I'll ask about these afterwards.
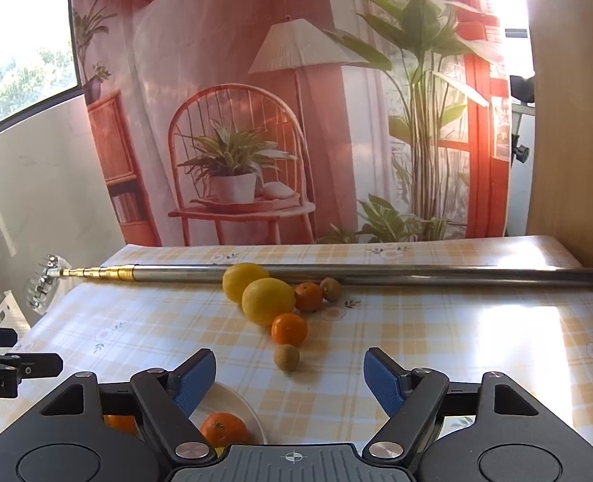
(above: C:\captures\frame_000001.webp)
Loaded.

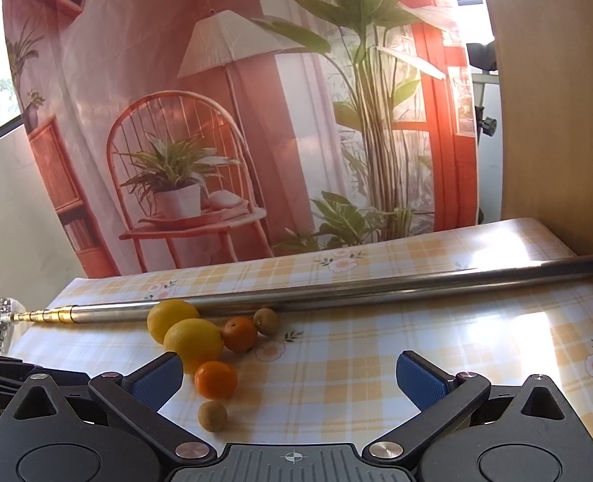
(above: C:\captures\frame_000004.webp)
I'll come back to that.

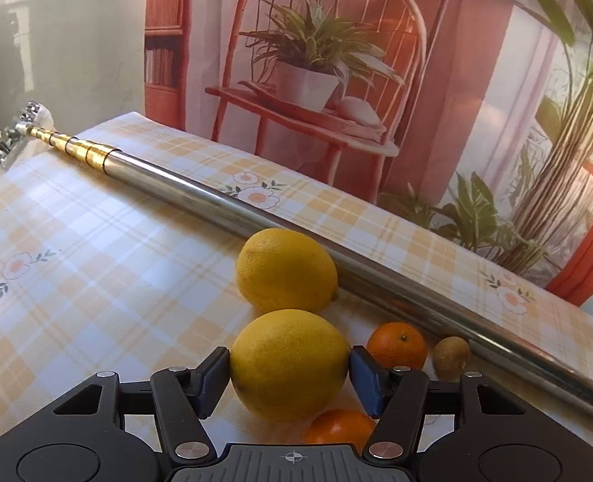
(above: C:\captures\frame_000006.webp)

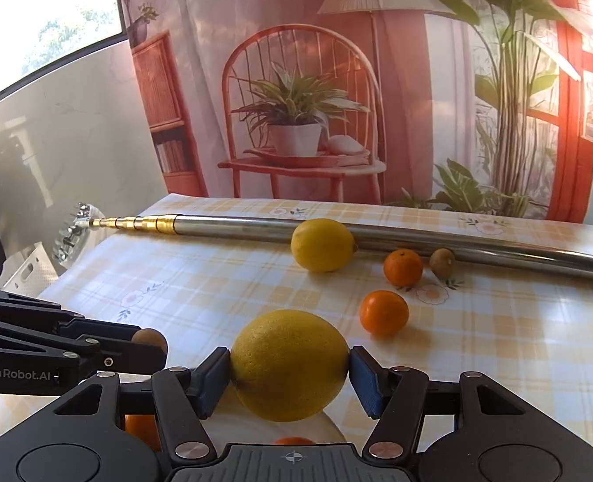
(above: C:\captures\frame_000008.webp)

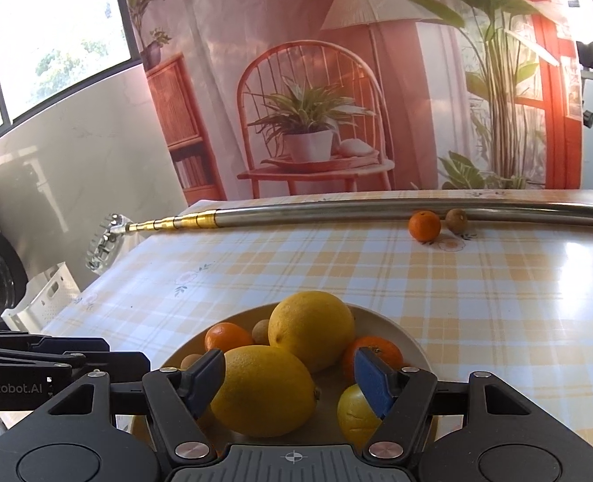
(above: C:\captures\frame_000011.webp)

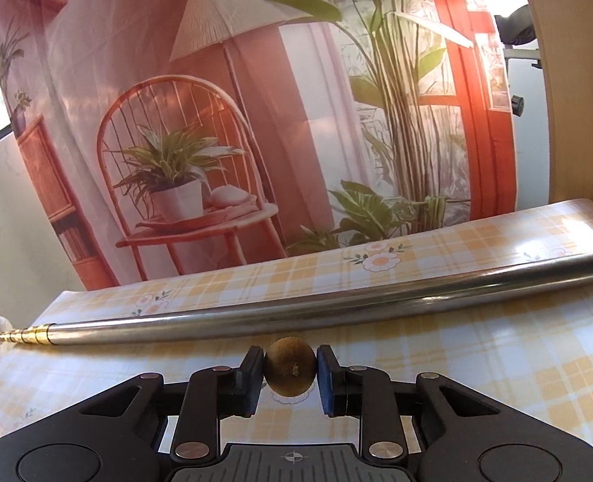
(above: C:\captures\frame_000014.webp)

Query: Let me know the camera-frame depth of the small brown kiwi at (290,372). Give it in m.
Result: Around 0.119 m.
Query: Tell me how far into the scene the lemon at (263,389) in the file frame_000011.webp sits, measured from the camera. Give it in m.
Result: 0.157 m.
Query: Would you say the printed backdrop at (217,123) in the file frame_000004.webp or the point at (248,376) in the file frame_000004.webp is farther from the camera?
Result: The printed backdrop at (217,123) in the file frame_000004.webp is the farther one.
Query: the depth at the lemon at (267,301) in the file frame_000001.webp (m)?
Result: About 0.360 m from the camera.
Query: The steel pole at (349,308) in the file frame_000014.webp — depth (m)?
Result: Looks like 0.242 m.
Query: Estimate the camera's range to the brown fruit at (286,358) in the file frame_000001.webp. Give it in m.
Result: That's 0.304 m.
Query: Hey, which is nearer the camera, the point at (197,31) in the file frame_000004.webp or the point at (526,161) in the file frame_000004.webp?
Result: the point at (526,161) in the file frame_000004.webp
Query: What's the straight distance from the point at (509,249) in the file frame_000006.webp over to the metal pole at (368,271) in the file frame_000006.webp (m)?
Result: Around 0.471 m.
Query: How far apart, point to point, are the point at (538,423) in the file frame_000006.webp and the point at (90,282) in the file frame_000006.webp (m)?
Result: About 0.257 m, straight-line.
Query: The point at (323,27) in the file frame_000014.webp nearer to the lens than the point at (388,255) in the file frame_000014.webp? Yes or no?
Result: No.
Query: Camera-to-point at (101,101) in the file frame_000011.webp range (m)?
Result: 1.098 m, roughly.
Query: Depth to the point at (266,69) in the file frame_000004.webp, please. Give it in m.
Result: Depth: 0.619 m.
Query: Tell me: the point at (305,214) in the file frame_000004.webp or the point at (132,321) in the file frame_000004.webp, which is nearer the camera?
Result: Closer: the point at (132,321) in the file frame_000004.webp
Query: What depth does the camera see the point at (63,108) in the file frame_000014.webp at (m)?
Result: I'd estimate 0.635 m.
